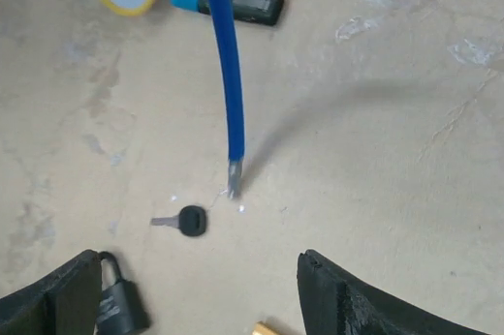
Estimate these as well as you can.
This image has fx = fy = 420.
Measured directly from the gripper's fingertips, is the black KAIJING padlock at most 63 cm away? yes
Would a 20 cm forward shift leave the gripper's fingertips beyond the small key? yes
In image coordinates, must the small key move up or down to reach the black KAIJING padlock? down
